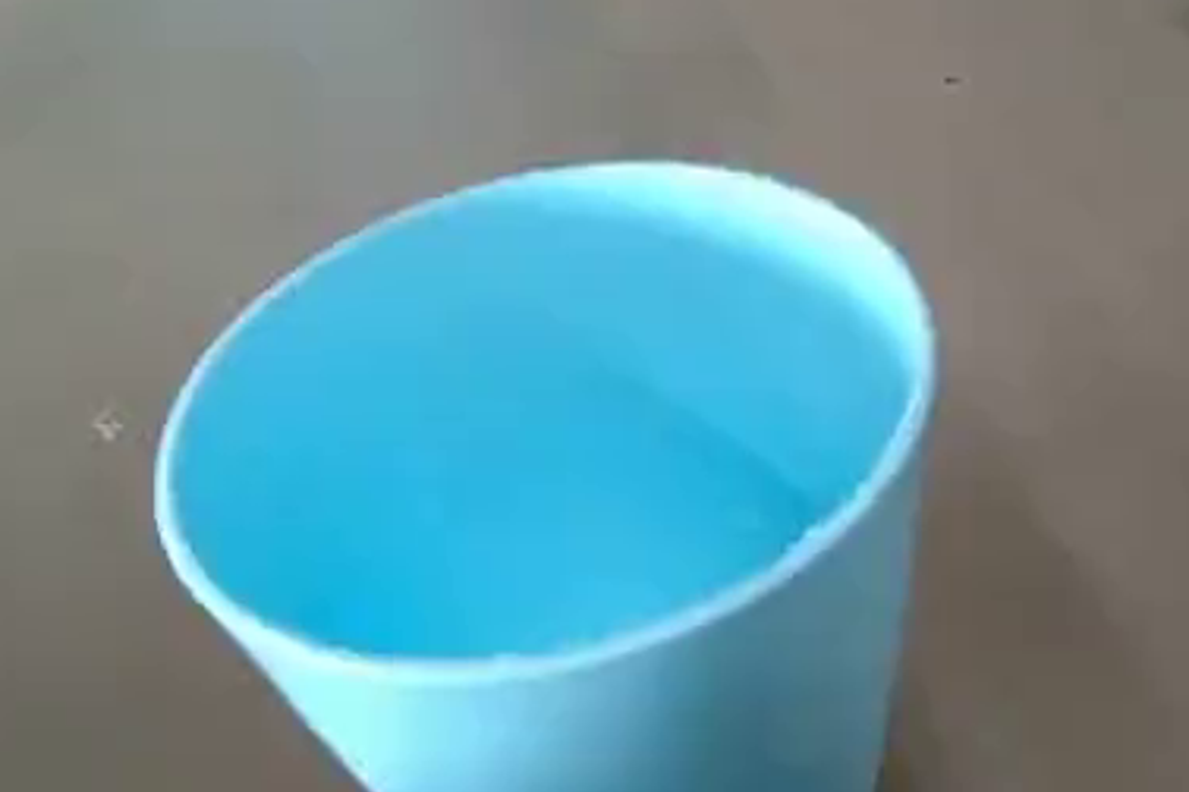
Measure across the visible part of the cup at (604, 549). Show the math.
Physical span ~ 7.0 cm
Endpoints: (359, 778), (909, 266)
Span in pixels = sqrt((909 - 359)**2 + (778 - 266)**2) = 751 px
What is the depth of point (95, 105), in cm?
39.9
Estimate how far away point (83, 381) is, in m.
0.282
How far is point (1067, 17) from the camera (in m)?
0.335
